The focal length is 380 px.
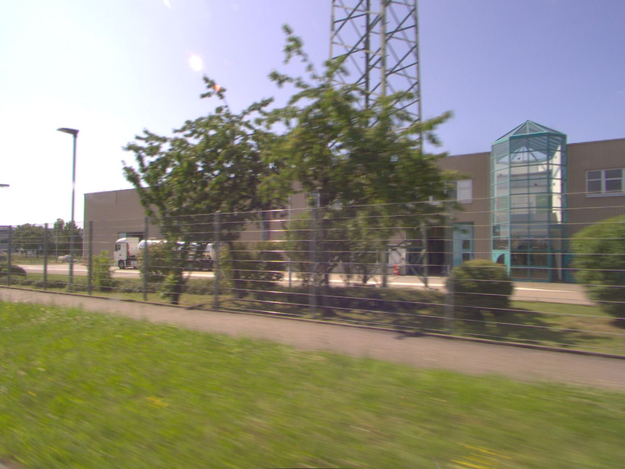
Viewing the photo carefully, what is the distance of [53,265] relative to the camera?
12163 mm

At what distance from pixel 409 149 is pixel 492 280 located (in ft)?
11.6

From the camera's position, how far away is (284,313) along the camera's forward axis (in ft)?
32.6

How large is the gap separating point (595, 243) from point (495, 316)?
7.58 feet

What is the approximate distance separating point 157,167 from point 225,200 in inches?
78.2

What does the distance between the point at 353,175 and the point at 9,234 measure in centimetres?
1289

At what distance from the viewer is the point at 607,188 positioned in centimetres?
2906

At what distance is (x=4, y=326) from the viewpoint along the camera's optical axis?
6.44 meters

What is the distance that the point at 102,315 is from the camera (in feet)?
22.0

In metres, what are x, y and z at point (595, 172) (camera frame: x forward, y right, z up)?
(29.36, 21.43, 4.48)

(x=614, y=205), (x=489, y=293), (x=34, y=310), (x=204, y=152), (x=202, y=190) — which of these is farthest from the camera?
(x=614, y=205)

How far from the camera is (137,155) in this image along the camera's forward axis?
1024cm

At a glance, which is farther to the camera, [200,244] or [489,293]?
[200,244]

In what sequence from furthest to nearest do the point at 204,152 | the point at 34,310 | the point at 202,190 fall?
the point at 204,152, the point at 202,190, the point at 34,310

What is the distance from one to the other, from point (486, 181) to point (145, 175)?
97.0 feet

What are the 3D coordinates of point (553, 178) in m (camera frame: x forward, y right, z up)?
(35.03, 21.78, 4.90)

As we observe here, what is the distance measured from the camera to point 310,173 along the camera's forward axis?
32.6 feet

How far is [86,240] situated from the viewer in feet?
36.9

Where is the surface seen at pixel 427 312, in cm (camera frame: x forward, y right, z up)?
(905, 270, -178)

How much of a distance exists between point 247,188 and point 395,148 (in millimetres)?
5966

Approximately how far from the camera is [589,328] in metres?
7.15

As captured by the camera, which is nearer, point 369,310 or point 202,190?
point 369,310

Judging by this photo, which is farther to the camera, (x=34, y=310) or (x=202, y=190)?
(x=202, y=190)
